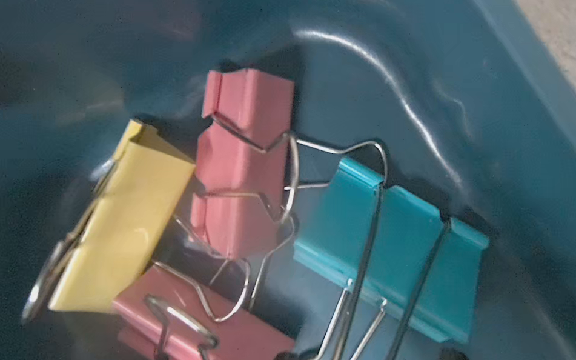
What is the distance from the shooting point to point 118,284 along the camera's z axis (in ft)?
0.460

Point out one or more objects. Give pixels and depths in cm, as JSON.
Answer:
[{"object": "teal clip", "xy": [390, 248], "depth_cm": 11.9}]

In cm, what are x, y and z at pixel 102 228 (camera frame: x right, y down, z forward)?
(-5.2, 1.2, 13.4)

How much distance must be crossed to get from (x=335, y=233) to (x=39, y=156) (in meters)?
0.090

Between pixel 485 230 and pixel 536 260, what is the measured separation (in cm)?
1.7

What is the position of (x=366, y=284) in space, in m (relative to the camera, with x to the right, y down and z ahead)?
(0.023, 0.028, 0.119)

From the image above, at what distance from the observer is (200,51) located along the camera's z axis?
0.430ft

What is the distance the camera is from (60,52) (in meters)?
0.109

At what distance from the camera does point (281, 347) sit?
139 millimetres

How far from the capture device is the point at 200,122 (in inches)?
5.56

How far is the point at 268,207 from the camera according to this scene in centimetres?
13.5

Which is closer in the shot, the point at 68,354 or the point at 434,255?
the point at 434,255

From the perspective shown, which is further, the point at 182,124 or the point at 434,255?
the point at 182,124

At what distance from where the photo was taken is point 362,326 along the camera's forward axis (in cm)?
13.5

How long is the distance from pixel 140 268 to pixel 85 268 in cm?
1.4

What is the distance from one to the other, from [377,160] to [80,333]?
112 millimetres

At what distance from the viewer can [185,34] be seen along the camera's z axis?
0.400 ft

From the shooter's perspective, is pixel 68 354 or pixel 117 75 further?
pixel 68 354
